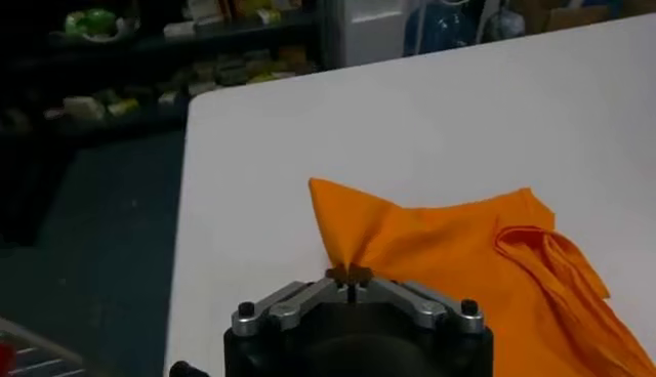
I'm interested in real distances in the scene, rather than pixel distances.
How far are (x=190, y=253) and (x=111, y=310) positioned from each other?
1.097m

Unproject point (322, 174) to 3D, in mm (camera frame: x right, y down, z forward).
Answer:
(-9, -19, 418)

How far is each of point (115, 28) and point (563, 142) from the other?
1646 mm

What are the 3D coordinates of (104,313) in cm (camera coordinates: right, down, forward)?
(-79.4, 43.4, 117.2)

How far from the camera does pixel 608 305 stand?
0.898ft

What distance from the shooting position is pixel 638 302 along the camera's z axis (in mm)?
294

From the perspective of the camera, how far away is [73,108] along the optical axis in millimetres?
1619

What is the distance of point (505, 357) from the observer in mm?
270

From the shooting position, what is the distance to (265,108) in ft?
1.680

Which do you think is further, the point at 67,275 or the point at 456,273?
the point at 67,275

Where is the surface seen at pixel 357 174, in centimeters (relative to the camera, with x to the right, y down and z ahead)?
(3.4, -1.9, 41.5)

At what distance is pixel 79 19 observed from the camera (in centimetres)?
135.2

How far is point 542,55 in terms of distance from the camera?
1.856ft

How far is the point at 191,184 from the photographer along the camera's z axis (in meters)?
0.417

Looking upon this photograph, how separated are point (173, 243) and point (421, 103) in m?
1.191

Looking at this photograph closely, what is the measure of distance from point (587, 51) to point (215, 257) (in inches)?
26.45

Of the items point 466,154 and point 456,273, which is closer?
point 456,273

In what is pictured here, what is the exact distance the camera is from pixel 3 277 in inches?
50.65

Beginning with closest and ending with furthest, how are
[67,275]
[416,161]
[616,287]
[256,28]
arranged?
1. [616,287]
2. [416,161]
3. [67,275]
4. [256,28]

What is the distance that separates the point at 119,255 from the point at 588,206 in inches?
58.53

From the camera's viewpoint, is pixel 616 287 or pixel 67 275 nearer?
pixel 616 287

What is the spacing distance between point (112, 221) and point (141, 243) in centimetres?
20.3

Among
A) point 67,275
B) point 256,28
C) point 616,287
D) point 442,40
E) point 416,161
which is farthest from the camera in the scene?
point 442,40
